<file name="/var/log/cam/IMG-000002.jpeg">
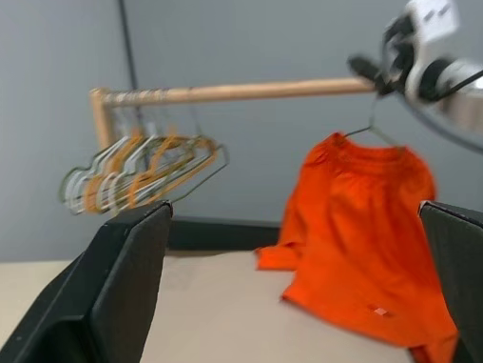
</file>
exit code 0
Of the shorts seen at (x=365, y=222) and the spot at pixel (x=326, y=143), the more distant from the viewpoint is the spot at pixel (x=326, y=143).
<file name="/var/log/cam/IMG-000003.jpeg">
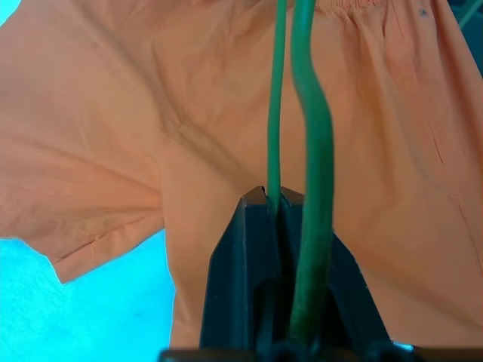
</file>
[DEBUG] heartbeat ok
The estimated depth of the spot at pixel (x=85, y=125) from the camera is twenty-three centimetres.
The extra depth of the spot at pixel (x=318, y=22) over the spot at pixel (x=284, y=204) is eighteen centimetres.
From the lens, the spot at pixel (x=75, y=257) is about twenty-two centimetres away.
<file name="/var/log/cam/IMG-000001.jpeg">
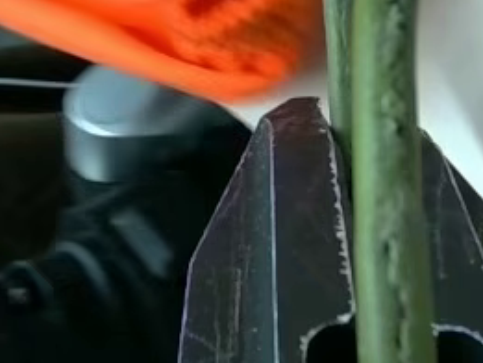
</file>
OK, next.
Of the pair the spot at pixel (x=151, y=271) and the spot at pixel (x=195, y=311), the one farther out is the spot at pixel (x=151, y=271).
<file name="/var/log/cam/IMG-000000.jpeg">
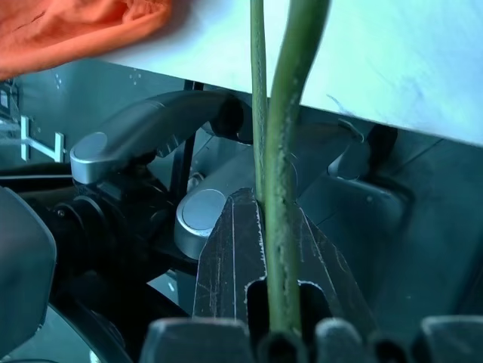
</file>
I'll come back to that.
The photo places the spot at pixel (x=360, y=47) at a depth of fourteen centimetres.
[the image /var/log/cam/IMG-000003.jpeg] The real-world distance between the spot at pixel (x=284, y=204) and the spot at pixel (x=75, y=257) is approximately twenty centimetres.
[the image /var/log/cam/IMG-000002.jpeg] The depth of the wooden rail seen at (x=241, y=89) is sixty-six centimetres.
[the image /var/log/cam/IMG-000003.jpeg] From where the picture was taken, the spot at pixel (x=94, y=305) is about twenty-one centimetres away.
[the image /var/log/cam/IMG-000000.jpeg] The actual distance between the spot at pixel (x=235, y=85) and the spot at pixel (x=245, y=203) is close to twelve centimetres.
